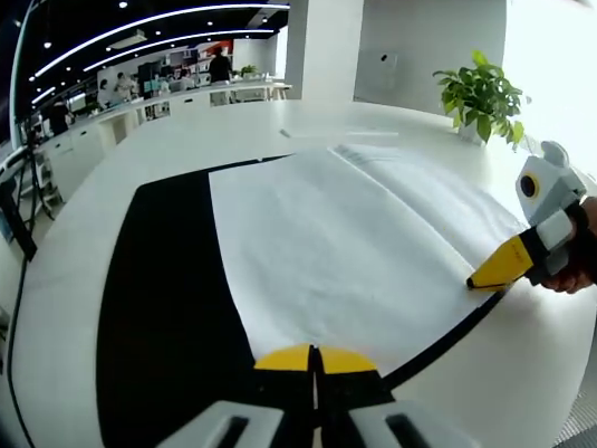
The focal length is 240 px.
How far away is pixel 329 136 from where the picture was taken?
17.73 inches

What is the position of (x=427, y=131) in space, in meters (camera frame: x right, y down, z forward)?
(0.416, -0.311, 0.643)

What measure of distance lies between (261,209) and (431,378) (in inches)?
7.81

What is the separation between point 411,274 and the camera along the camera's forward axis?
0.155 meters

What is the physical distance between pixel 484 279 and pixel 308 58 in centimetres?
289.5

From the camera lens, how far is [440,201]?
0.236m

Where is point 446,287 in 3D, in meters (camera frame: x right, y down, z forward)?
(0.109, 0.045, 0.143)

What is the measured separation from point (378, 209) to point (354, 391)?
0.183 m

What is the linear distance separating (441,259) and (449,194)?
135 mm

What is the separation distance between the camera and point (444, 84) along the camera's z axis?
0.679 metres

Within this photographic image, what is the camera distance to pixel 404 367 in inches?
4.18

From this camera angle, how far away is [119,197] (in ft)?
0.857

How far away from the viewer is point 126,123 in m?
2.186

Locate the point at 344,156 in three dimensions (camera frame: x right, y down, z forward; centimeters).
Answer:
(6.4, -9.6, 32.2)

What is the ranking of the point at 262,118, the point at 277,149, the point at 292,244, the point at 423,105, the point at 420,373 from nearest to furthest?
the point at 420,373 < the point at 292,244 < the point at 277,149 < the point at 262,118 < the point at 423,105

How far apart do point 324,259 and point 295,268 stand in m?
0.023

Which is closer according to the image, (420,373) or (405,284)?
(420,373)

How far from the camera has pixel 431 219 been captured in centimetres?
20.6

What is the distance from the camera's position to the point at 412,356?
0.108 metres

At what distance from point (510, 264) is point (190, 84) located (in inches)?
178.21

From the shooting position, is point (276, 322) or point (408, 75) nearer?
point (276, 322)

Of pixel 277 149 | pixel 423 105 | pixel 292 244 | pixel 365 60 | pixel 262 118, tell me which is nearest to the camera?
pixel 292 244

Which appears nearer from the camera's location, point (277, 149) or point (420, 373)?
point (420, 373)
